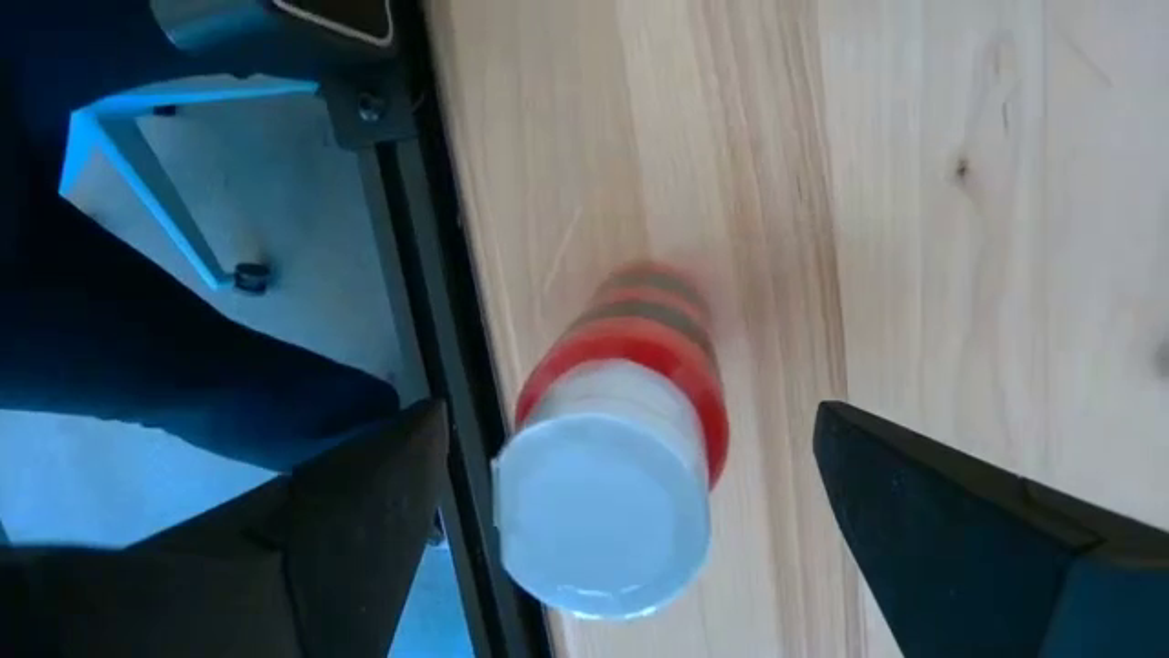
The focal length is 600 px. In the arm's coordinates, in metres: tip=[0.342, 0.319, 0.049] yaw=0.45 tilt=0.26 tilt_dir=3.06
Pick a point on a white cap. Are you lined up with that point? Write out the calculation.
White cap: at (610, 494)
Spot straight below the gripper: (638, 425)
Offset right in the picture ≈ 0.002 m
Offset up in the picture ≈ 0.009 m (as if seen from straight overhead; perspective puts the point's pixel below the landing spot)
Picture right, in the arm's axes = (cos(yaw), sin(yaw)) = (cos(0.45), sin(0.45)) = (0.900, 0.435)
Picture up, in the arm's axes = (-sin(yaw), cos(yaw)) = (-0.435, 0.900)
Move = offset right × picture right + offset up × picture up = 0.002 × (0.900, 0.435) + 0.009 × (-0.435, 0.900) = (-0.002, 0.009) m
Goal = tip + move = (0.342, 0.319) + (-0.002, 0.009) = (0.340, 0.328) m
Length of the move = √((-0.002)² + 0.009²) = 0.009 m
Lined up (within 0.02 m)? 0.009 < 0.02, so yes
